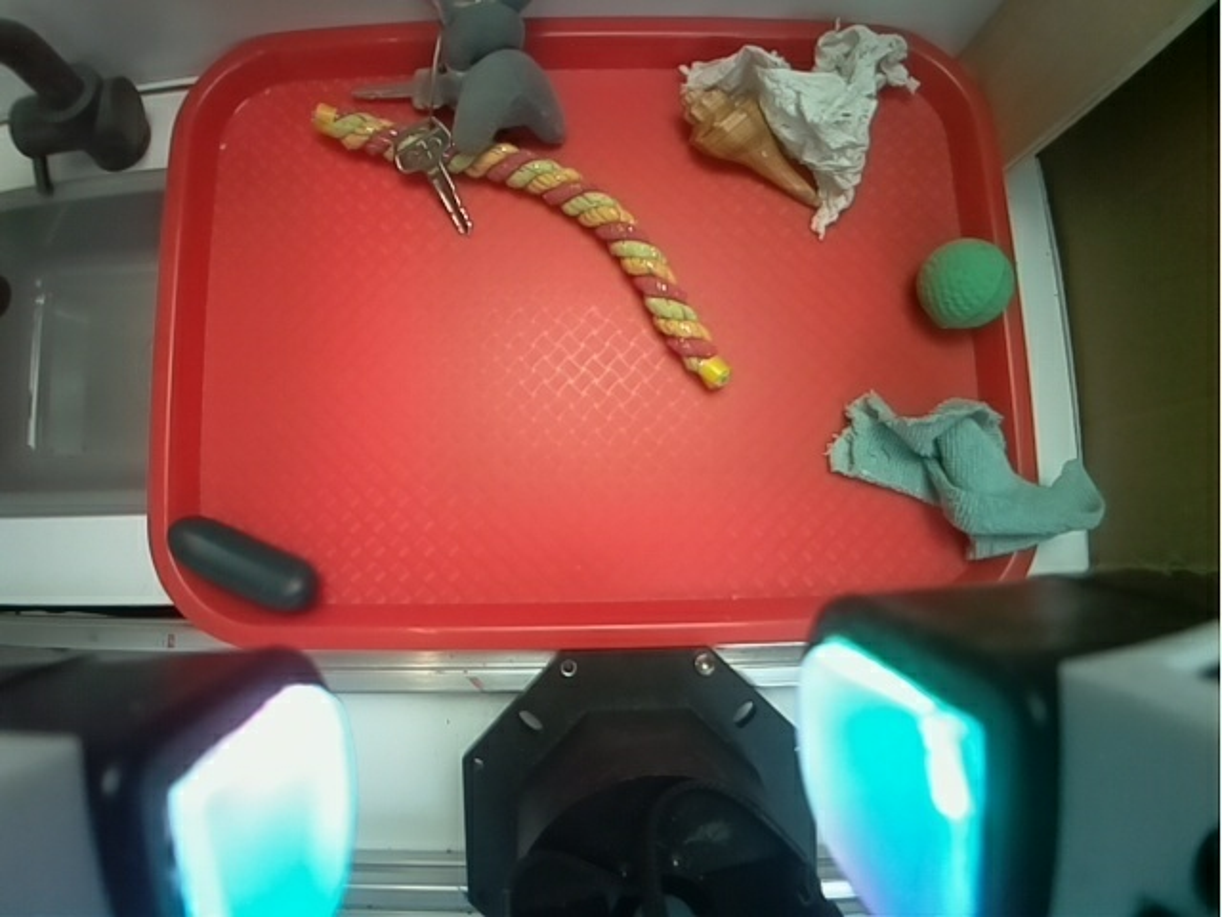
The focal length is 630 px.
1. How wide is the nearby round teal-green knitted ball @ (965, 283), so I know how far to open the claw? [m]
~0.042 m
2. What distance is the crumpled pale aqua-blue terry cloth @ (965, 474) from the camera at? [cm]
~27.6 cm
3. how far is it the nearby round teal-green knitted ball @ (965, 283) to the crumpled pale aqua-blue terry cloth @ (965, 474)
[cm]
~8.6 cm
